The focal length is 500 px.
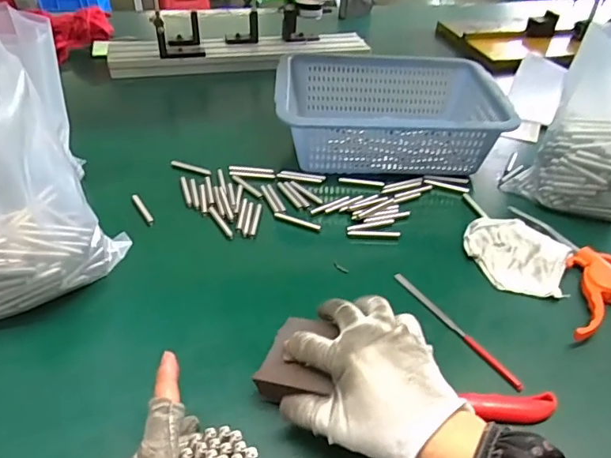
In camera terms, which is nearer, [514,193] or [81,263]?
[81,263]

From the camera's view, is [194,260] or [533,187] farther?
[533,187]

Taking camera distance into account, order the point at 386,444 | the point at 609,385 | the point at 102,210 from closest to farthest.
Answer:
the point at 386,444 → the point at 609,385 → the point at 102,210

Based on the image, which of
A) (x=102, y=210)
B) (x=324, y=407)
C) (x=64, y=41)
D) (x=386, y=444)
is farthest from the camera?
(x=64, y=41)

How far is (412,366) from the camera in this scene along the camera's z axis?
1.095 feet

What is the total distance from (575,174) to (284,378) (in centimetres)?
43.1

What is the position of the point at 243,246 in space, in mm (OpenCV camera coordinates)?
(-67, 19, 546)

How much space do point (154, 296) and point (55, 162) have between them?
0.497ft

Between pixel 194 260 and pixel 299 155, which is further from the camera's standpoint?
pixel 299 155

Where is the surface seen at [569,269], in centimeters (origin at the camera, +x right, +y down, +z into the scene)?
(28.5, 4.4, 52.7)

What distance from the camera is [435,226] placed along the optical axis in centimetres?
58.7

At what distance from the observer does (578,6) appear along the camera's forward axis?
113.1 centimetres

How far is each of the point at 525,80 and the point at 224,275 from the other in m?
0.805

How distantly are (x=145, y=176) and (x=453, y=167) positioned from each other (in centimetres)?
40.6

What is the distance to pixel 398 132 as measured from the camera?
70.4cm

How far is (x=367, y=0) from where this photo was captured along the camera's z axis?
1.269m

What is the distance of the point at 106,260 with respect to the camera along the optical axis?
1.672 ft

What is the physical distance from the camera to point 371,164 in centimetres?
66.2

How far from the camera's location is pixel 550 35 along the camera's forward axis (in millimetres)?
1122

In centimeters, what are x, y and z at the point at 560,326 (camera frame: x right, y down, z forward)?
(24.3, 9.3, 46.7)

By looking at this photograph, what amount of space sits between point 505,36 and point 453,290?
834 mm

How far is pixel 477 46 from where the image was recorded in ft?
3.660

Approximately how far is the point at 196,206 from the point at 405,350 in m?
0.341
